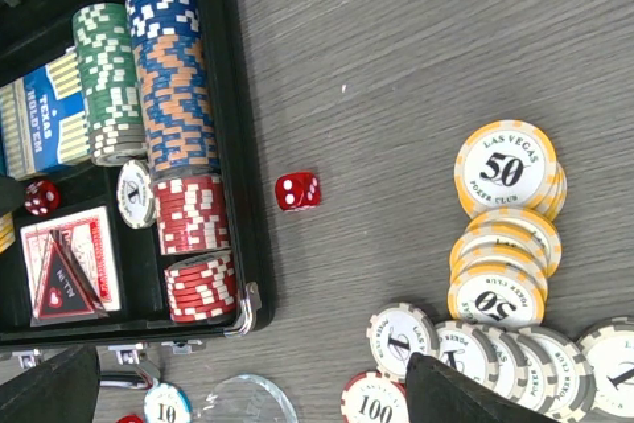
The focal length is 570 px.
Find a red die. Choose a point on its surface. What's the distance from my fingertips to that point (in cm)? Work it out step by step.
Where the fingertips would meet: pixel (247, 362), depth: about 14.9 cm
Red die: pixel (296, 187), depth: about 28.9 cm
Forward = object depth - fingertip depth = 28.9 - 14.9 = 14.0 cm
Right of the fingertips: about 2.2 cm
Down from the fingertips: about -7.3 cm
Distance = sqrt(forward^2 + right^2 + down^2) = sqrt(14.0^2 + 2.2^2 + (-7.3)^2) = 15.9 cm
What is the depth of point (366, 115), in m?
0.28
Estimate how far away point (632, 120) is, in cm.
22.3
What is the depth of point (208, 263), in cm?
29.6
